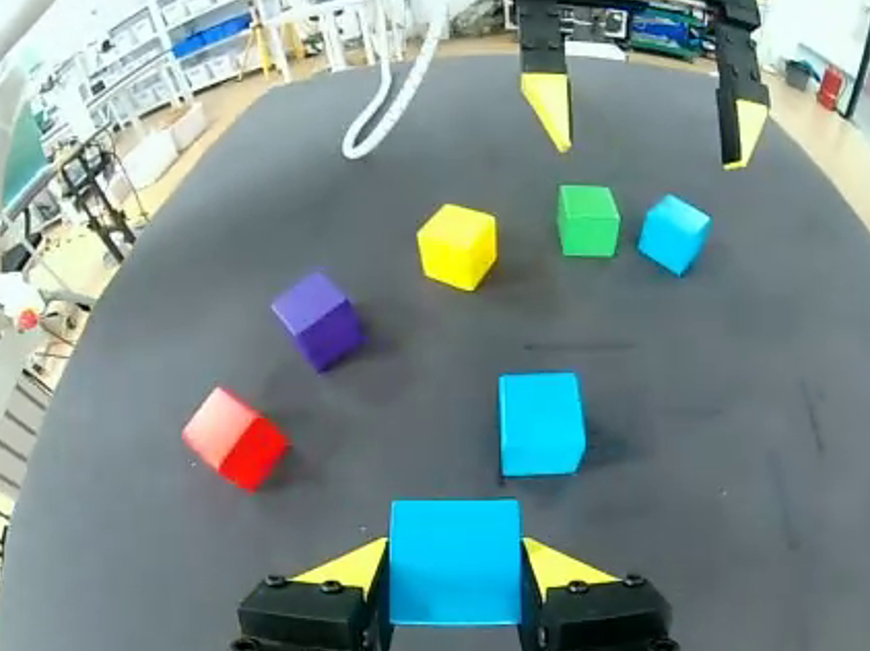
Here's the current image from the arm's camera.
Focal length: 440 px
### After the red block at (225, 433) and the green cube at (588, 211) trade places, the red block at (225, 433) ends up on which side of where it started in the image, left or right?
right

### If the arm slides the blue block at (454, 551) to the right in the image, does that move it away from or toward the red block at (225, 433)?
away from

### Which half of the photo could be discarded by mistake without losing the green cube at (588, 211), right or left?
left

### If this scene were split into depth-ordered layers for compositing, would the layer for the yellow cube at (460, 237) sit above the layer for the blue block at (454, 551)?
no

